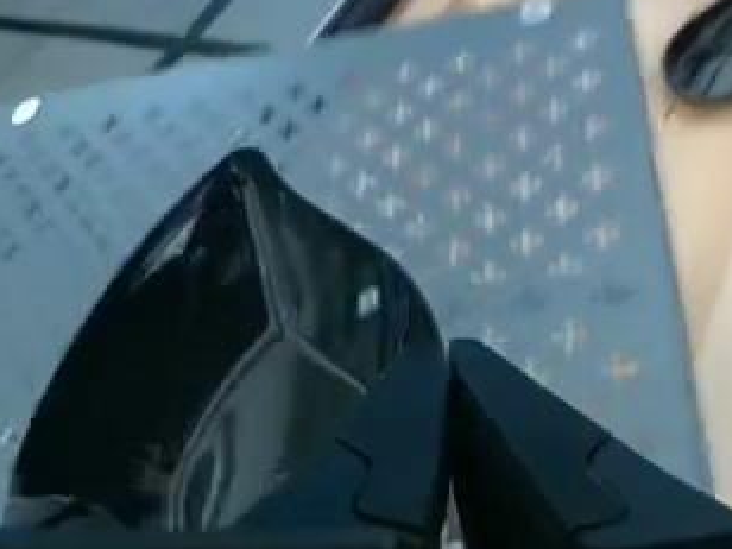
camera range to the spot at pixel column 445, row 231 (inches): 7
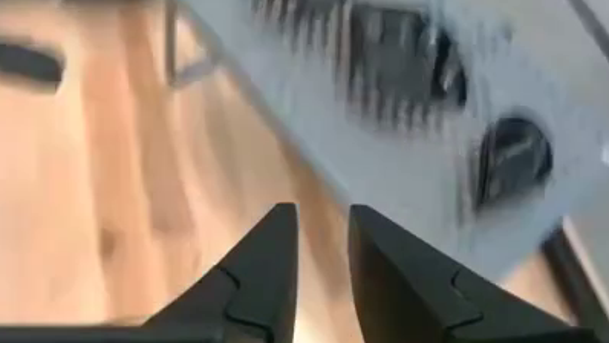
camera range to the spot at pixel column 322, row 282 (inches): 17
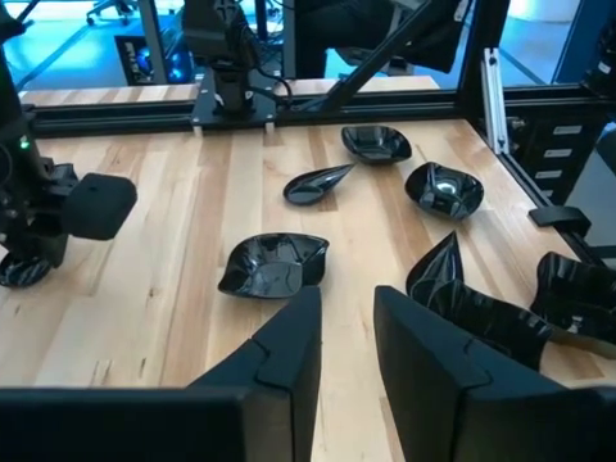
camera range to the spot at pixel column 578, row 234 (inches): 17
